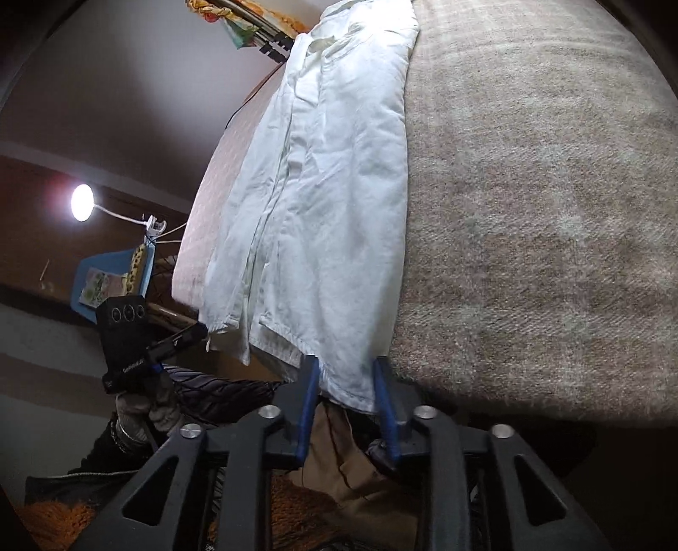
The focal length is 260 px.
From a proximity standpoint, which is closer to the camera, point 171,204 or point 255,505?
point 255,505

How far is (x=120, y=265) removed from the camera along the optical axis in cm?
85.8

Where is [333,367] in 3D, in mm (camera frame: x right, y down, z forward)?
(-3, 37, 127)

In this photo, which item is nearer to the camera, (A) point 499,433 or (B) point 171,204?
(A) point 499,433

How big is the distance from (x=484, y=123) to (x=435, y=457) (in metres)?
0.152

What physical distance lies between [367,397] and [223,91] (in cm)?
93.1

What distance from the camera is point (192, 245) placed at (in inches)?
17.51

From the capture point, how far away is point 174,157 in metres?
1.013

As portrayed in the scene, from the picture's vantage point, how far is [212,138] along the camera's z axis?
0.871 m

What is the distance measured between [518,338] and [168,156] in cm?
151.2

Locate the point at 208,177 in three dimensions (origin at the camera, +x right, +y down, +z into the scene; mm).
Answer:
(-307, -274, 523)

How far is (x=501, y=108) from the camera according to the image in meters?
0.095

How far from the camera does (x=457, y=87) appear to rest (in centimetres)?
11.4

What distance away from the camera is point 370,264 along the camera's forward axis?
12.6 cm

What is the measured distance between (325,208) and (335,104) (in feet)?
0.366

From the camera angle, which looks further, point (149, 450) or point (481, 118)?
point (149, 450)

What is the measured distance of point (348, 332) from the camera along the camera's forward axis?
12.7cm
